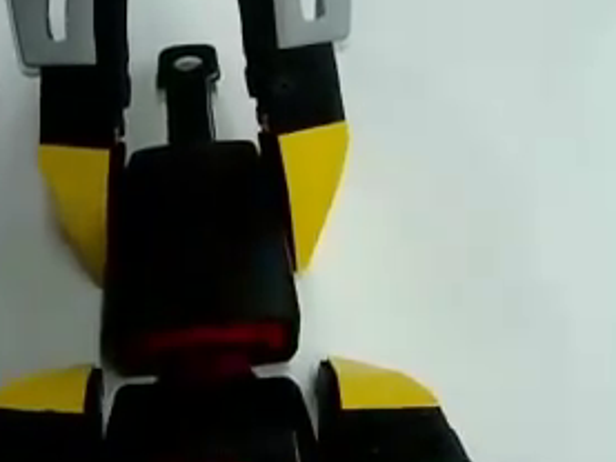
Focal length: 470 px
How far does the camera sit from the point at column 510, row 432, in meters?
0.128 meters from the camera.
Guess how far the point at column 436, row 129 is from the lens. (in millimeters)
Roughly 202 millimeters from the viewpoint.
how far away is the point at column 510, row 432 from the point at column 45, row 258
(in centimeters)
It's about 16.4 centimeters.
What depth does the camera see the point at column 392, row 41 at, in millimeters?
It's about 243 millimeters away.
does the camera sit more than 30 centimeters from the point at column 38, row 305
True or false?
false
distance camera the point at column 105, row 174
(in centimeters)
It's 12.1 centimeters away.
